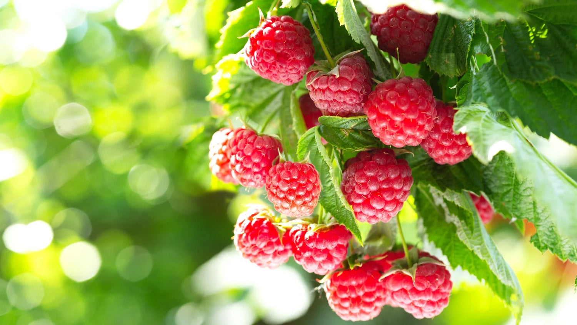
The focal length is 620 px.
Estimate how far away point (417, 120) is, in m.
0.166
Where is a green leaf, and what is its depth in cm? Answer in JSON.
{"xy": [467, 242], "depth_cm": 19.8}
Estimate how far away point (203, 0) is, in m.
0.246
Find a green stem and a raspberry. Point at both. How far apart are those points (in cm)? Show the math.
Green stem: pixel (319, 34), depth ≈ 17.7 cm
Raspberry: pixel (376, 185), depth ≈ 17.5 cm
Difference in the image plane ≈ 4.5 cm
Depth difference = 17.7 − 17.5 = 0.2 cm
Total distance = √(difference in the image plane² + depth difference²) = √(4.5² + 0.2²) = 4.5 cm
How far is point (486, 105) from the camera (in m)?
0.160
